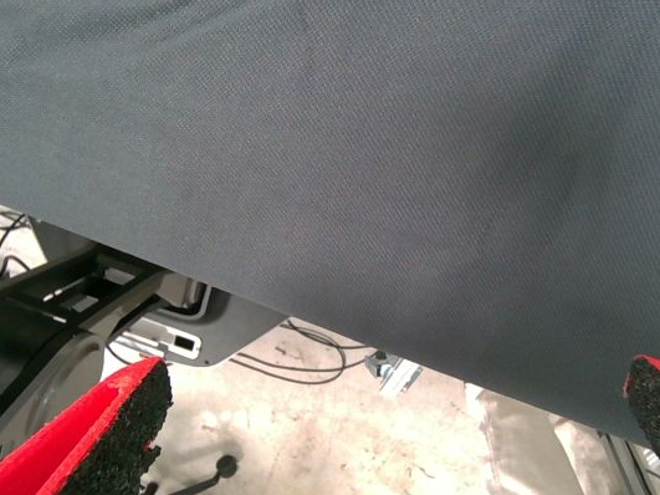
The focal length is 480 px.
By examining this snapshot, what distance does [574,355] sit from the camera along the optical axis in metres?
0.16

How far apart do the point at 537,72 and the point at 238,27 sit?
78 mm

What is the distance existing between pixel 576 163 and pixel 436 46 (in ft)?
0.16

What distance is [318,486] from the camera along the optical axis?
1.51m

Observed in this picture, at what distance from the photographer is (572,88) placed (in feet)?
0.39

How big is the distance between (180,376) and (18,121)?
1.35 meters

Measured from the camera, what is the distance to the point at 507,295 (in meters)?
0.15

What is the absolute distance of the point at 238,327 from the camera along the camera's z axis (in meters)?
0.88

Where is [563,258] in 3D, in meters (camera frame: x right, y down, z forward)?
(0.071, 0.003, 0.141)

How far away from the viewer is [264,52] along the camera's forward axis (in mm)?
129

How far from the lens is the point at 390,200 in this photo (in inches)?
5.59

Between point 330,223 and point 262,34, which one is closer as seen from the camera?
point 262,34

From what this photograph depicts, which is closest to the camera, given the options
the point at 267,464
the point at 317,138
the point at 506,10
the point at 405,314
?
the point at 506,10

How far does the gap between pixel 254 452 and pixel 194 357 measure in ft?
2.32

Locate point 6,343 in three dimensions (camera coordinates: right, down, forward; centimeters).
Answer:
(-27.4, 8.2, 41.7)

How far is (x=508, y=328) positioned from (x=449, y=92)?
0.260 feet

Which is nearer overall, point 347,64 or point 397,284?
point 347,64

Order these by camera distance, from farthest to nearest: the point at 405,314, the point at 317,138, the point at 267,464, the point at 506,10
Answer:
1. the point at 267,464
2. the point at 405,314
3. the point at 317,138
4. the point at 506,10

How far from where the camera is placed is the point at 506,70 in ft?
0.40

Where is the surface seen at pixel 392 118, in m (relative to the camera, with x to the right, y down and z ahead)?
(0.017, -0.035, 0.131)

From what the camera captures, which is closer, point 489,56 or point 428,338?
point 489,56

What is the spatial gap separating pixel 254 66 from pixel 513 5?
67mm

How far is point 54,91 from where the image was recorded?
14.4 cm
